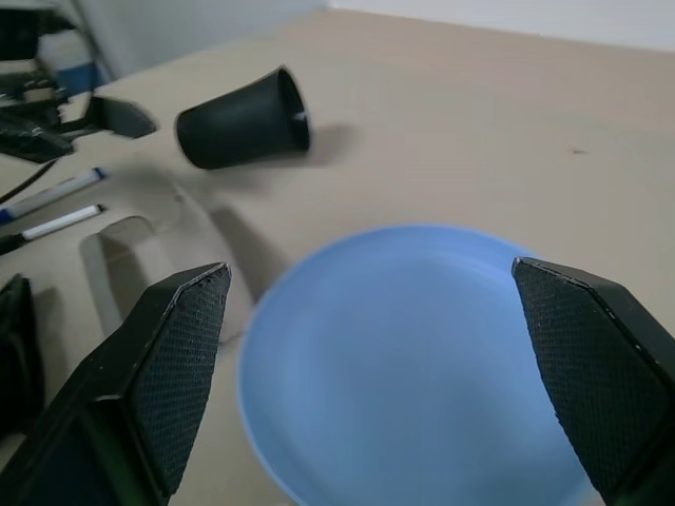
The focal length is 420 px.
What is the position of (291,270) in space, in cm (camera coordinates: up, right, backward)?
(-1.2, -2.8, -27.2)

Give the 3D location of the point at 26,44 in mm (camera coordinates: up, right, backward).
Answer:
(151, -224, -299)

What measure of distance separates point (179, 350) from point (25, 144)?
305 mm

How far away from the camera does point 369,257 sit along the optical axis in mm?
293

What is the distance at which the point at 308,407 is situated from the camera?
22.3 cm

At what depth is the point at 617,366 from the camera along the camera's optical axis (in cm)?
6.5

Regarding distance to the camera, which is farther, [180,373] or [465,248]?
[465,248]

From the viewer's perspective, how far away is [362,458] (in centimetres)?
20.0

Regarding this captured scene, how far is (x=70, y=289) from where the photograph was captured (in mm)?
339

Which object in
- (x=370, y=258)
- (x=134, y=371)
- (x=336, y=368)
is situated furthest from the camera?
(x=370, y=258)

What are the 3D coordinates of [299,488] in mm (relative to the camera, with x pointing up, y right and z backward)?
(-102, -15, -178)

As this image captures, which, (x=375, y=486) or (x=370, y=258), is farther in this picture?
(x=370, y=258)

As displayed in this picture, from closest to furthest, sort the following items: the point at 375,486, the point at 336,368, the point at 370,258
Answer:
the point at 375,486, the point at 336,368, the point at 370,258

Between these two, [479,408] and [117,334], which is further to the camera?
[479,408]

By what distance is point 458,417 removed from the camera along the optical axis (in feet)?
0.69

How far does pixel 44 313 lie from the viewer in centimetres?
32.2

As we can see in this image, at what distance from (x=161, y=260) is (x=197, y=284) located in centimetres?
27.9

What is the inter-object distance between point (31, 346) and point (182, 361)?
11.43 inches

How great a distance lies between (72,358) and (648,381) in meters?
0.32

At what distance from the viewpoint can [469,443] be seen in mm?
200

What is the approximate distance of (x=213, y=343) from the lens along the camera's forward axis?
9.1 centimetres

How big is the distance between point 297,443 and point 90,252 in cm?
25.0

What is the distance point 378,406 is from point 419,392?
2.3 cm
